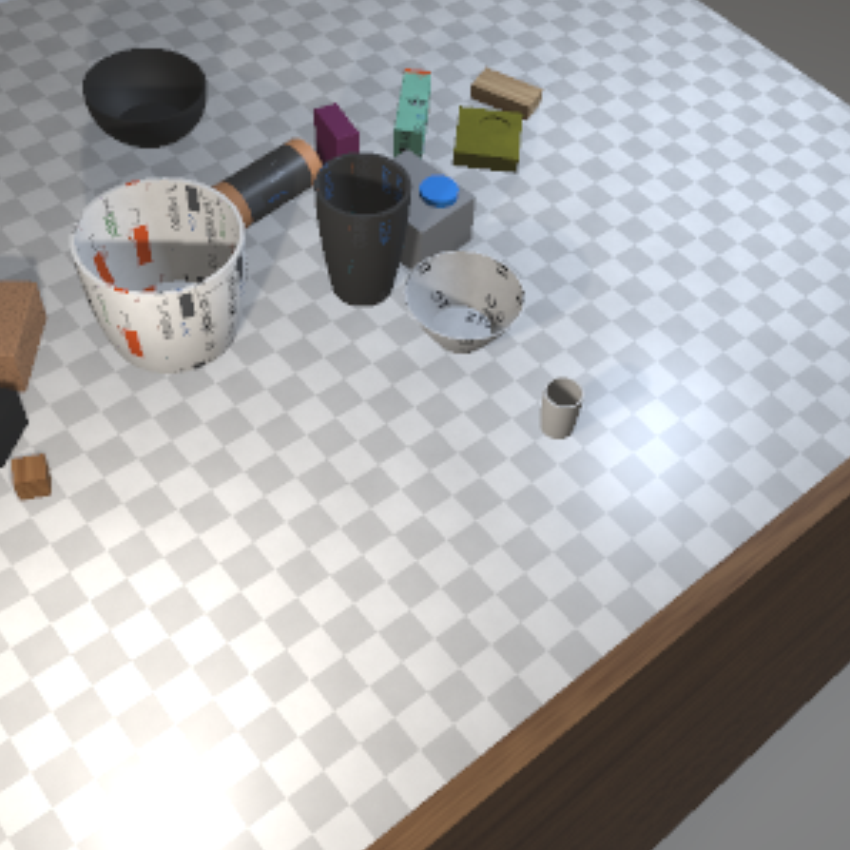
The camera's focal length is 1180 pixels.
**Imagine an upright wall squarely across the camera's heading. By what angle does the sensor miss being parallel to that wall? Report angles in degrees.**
54 degrees

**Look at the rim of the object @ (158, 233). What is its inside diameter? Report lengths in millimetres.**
135 millimetres

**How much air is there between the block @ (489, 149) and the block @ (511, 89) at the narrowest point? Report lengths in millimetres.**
15 millimetres

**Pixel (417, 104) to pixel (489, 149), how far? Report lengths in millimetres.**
90 millimetres

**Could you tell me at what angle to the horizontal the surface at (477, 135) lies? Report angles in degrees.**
4 degrees

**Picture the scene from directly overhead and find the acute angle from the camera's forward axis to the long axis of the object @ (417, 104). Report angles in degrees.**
2 degrees

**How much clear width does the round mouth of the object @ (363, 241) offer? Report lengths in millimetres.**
78 millimetres

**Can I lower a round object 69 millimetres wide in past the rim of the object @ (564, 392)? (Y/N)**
N

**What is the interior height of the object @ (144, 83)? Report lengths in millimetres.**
53 millimetres

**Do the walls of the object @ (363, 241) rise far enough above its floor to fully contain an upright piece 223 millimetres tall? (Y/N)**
N

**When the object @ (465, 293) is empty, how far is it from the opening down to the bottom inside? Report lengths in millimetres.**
49 millimetres

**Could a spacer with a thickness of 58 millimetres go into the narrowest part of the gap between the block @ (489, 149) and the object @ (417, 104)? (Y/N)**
N

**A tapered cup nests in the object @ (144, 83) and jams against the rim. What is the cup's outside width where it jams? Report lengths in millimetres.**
118 millimetres

